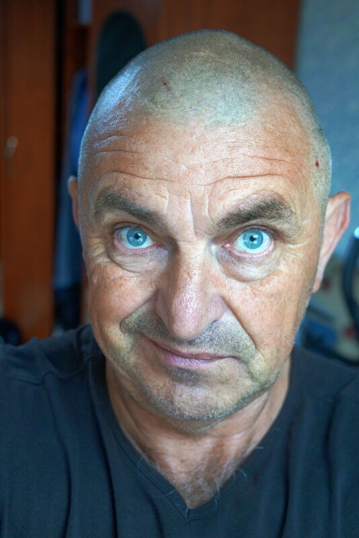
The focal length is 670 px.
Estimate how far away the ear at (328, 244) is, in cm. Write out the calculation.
Endpoints: (334, 195), (318, 288)
Physical size ≈ 6.6 cm
Size in the image = sqrt((334 - 318)^2 + (288 - 195)^2) = 94 px
Distance = focal length * physical size / size in the image = 670 * 6.6 / 94 = 47.0 cm
